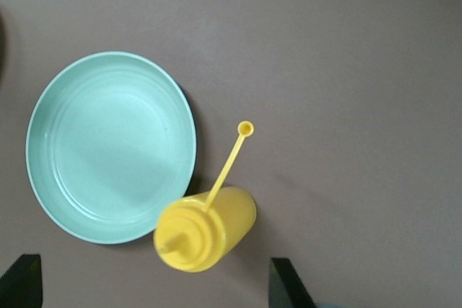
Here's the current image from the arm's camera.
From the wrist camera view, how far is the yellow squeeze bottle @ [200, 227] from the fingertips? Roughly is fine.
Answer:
8 centimetres
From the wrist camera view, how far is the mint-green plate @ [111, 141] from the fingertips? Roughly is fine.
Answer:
27 centimetres
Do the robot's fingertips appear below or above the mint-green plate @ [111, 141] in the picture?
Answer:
below
